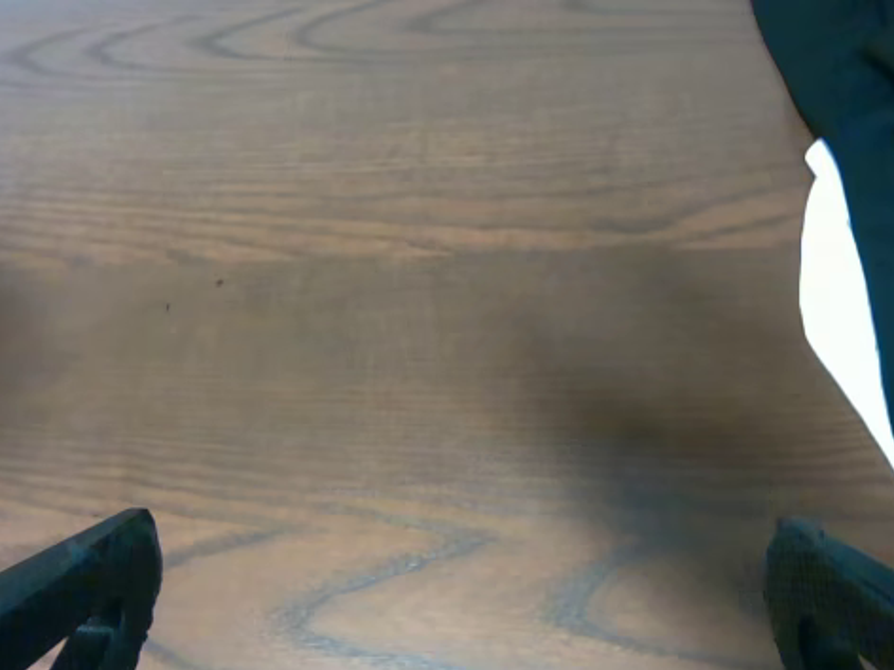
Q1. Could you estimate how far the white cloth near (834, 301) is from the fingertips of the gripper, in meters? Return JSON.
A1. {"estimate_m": 0.336}

